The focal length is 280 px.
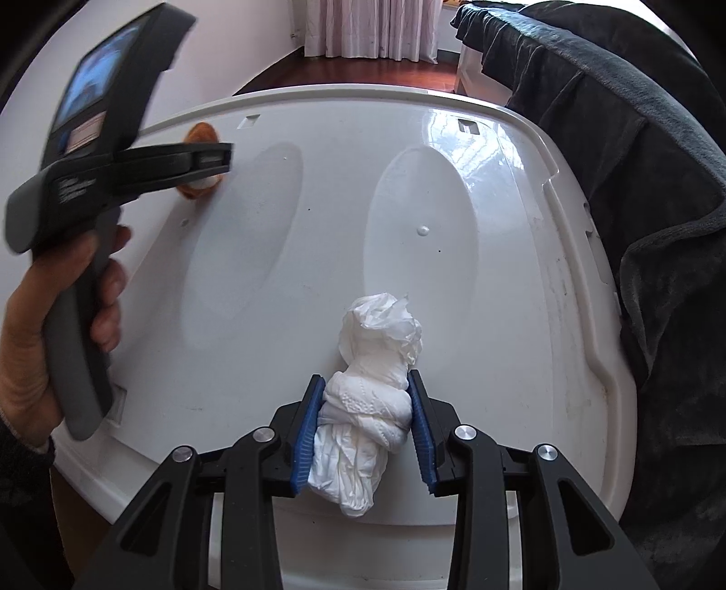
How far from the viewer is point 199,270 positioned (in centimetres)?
15.6

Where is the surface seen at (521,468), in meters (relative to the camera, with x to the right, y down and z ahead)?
(0.044, 0.043, 0.061)

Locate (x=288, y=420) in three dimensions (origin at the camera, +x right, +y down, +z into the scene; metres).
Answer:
(-0.025, 0.033, 0.082)

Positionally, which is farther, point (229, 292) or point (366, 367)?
point (229, 292)

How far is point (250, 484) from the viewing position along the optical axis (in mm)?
53

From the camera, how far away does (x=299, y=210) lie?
0.172 meters

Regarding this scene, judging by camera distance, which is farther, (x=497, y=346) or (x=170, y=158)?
(x=497, y=346)

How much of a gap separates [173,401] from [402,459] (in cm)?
12.4

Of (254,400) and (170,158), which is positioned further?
(254,400)

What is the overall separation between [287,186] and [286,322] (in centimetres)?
10.7

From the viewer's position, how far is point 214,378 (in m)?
0.129

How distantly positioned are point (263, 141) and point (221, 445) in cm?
24.4

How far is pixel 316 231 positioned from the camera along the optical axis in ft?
0.541

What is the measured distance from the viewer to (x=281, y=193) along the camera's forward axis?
0.179 metres

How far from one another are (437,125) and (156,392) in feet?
1.002

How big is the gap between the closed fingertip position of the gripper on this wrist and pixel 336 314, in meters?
0.042

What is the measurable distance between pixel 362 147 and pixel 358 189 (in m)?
0.055

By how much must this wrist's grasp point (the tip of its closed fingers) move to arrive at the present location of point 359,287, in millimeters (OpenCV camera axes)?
(-5, -52, 20)

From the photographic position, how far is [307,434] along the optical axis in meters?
0.081

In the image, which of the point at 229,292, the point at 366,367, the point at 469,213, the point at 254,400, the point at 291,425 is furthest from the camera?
the point at 469,213

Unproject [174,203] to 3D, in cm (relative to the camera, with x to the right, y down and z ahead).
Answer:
(-16.3, -9.6, 18.3)

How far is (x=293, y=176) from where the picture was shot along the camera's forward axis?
0.186 m

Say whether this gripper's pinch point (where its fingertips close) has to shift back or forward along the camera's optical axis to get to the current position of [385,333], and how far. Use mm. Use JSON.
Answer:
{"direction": "back", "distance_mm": 22}

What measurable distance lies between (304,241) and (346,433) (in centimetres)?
11.6

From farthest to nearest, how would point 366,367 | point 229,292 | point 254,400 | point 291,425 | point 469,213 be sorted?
point 469,213 > point 229,292 > point 254,400 > point 366,367 > point 291,425

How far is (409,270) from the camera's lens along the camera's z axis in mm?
152

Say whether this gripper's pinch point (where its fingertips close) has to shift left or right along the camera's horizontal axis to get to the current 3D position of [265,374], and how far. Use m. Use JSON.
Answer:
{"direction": "left", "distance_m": 0.051}
